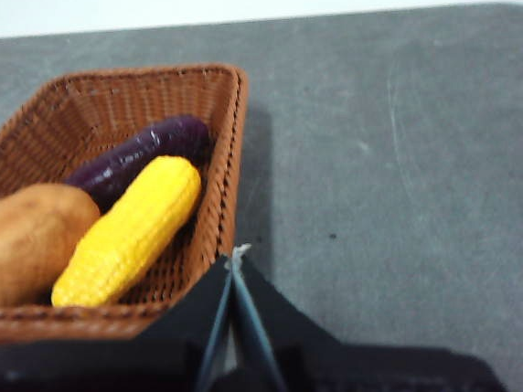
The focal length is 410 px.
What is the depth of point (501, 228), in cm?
29.2
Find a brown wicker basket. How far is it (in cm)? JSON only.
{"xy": [80, 113], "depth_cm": 41.1}
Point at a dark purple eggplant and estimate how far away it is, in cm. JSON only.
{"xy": [105, 177], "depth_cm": 30.3}
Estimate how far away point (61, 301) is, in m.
0.214
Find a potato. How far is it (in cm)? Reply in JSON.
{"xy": [7, 257], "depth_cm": 22.2}
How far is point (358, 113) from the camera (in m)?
0.430
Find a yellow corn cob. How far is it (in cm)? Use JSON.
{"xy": [115, 253], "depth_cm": 23.3}
